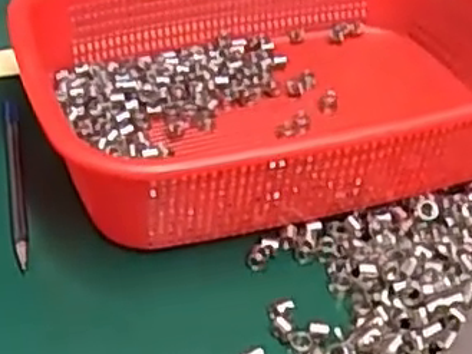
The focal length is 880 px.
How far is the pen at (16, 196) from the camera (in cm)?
48.2
